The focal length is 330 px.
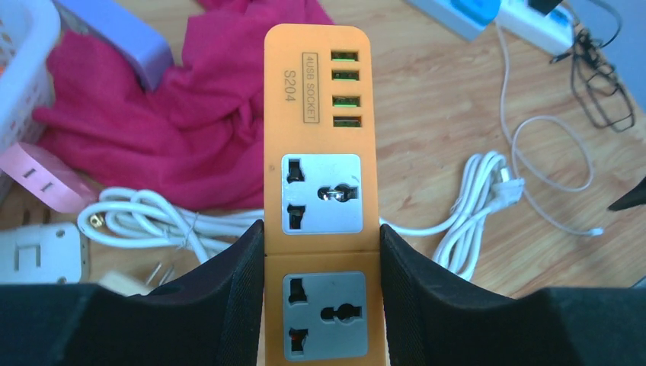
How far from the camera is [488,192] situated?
0.380m

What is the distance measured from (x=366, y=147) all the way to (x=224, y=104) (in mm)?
191

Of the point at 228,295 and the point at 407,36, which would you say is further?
the point at 407,36

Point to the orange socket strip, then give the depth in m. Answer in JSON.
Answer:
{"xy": [320, 114], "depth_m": 0.139}

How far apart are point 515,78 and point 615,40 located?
0.295 m

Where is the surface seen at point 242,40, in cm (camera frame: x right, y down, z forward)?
(-6.9, -11.8, 26.3)

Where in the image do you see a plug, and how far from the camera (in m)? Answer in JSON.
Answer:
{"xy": [509, 185], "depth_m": 0.362}

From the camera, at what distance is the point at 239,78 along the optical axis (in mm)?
280

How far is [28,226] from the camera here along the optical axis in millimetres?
244

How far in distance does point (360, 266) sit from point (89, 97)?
0.260 metres

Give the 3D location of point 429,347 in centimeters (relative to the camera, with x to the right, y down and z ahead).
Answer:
(2.0, 3.2, 6.5)

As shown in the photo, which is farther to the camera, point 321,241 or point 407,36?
point 407,36

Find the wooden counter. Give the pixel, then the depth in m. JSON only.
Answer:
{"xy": [426, 99], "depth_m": 0.420}

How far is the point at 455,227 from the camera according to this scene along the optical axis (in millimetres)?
346

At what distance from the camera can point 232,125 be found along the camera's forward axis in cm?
31.0

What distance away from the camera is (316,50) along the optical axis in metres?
0.143

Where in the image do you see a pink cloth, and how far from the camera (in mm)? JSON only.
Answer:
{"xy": [190, 99], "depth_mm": 276}

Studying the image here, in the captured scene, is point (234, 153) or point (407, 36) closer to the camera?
point (234, 153)

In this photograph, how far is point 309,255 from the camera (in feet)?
0.430

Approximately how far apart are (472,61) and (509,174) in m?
0.191

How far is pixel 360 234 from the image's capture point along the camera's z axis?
13.4 cm
